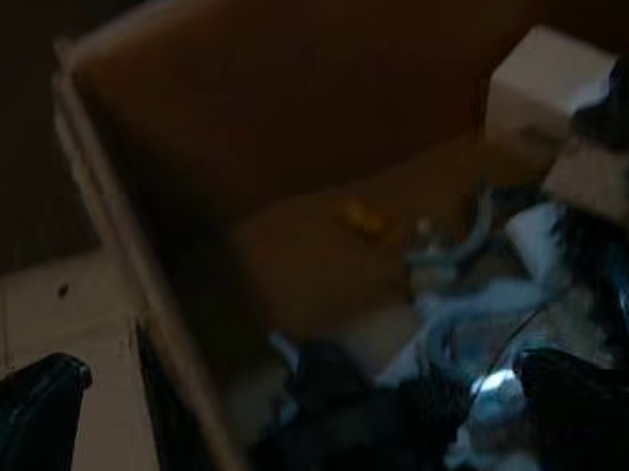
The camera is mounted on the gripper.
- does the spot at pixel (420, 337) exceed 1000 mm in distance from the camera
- no
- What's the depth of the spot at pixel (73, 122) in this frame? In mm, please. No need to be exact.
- about 347 mm
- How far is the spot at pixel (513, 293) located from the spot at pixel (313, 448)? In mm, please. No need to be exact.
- about 189 mm
